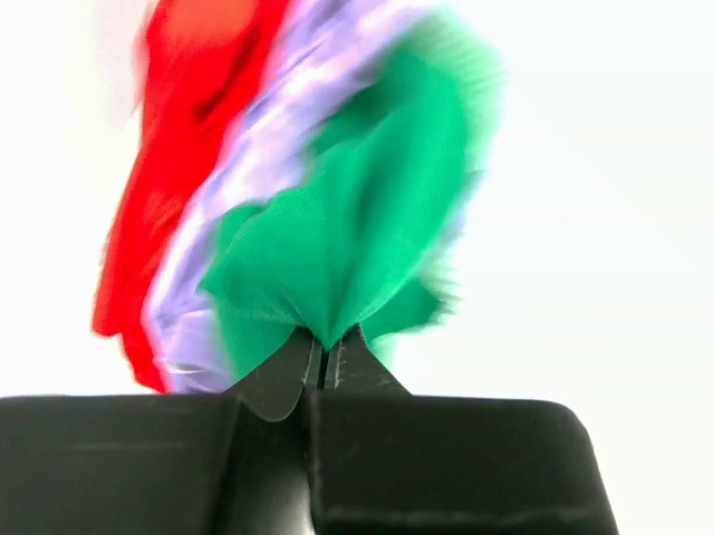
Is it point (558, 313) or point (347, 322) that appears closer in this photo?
point (347, 322)

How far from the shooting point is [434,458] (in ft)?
0.10

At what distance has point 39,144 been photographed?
1.190 ft

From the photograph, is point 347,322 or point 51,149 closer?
point 347,322

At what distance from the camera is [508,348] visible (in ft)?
1.24

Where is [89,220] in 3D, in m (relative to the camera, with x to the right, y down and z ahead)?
(-0.215, -0.043, 0.361)

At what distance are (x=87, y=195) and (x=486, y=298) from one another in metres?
0.35

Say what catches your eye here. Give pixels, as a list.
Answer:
- lavender shirt (262, 156)

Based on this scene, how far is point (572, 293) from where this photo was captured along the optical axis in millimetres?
381

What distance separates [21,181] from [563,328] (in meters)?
0.48

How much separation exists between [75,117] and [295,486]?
405 millimetres

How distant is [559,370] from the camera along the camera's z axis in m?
0.38

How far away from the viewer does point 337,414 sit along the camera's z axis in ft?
0.11

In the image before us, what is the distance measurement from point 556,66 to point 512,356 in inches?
9.42

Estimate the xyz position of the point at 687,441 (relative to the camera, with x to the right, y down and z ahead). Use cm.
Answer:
(29.4, 14.8, 37.6)

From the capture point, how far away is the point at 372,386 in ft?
0.27

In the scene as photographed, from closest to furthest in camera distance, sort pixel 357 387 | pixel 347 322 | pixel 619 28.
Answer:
pixel 357 387, pixel 347 322, pixel 619 28

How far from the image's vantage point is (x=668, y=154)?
0.38 metres
